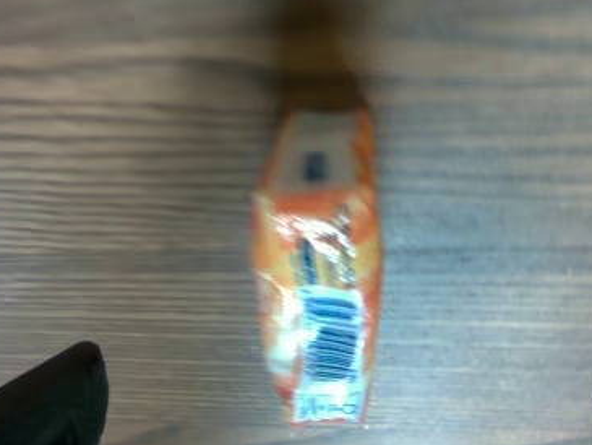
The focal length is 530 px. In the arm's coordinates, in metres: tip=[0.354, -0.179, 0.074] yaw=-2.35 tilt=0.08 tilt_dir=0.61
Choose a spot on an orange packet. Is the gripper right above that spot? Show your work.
Orange packet: pixel (315, 210)
Spot straight below the gripper: (349, 286)
Offset right in the picture: about -0.008 m
Offset up in the picture: about 0.018 m
Picture right, in the arm's axes = (cos(yaw), sin(yaw)) = (cos(-2.35), sin(-2.35)) = (-0.703, -0.711)
Picture up, in the arm's axes = (-sin(yaw), cos(yaw)) = (0.711, -0.703)
Move = offset right * picture right + offset up * picture up = -0.008 * (-0.703, -0.711) + 0.018 * (0.711, -0.703) = (0.018, -0.007) m
New position = tip + move = (0.354, -0.179) + (0.018, -0.007) = (0.372, -0.186) m
Length of the move = sqrt(0.018^2 + (-0.007)^2) = 0.019 m
Lined up (within 0.02 m)? 0.019 < 0.02, so yes
